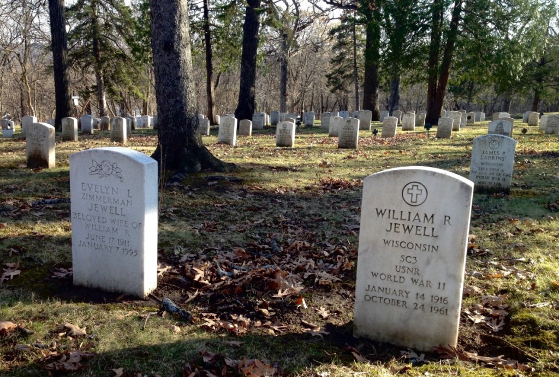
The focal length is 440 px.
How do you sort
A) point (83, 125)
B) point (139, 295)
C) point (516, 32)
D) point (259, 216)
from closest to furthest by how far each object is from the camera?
point (139, 295), point (259, 216), point (83, 125), point (516, 32)

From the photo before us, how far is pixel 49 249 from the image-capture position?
5.28 meters

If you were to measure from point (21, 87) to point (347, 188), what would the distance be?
40.2m

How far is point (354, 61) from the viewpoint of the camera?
125ft

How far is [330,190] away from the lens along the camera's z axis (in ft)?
29.9

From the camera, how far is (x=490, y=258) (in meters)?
5.45

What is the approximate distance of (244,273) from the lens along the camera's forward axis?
15.9 feet

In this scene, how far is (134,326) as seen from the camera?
12.2 feet

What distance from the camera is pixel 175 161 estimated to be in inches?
368

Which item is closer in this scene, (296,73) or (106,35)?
(106,35)

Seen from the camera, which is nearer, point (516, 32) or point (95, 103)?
point (516, 32)

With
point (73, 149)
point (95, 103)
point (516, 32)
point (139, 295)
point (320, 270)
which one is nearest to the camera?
point (139, 295)

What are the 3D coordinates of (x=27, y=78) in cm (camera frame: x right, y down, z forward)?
(-2329, -1022, 4109)

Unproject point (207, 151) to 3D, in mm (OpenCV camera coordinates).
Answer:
(-1581, -811, 9789)

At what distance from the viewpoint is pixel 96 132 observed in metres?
22.4

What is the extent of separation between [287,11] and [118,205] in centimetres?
1530

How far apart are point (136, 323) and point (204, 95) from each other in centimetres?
6363

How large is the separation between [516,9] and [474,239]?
24.3m

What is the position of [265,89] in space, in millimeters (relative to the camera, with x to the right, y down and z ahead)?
(-1892, -12956, 58125)

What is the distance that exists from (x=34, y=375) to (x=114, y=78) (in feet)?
91.3

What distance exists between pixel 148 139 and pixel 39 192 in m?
10.7

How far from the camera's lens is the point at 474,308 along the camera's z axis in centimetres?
420
